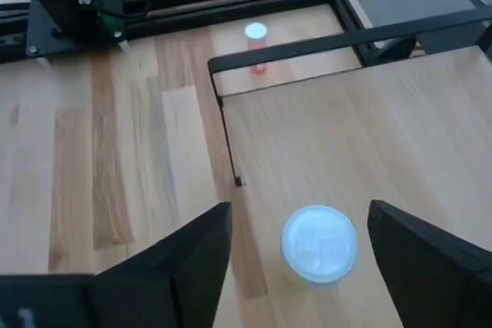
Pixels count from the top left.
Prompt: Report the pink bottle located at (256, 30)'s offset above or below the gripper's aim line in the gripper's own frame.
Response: 7.8 centimetres up

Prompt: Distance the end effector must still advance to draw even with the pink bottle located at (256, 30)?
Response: 28.7 centimetres

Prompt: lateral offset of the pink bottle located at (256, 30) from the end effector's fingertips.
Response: 3.1 centimetres to the left

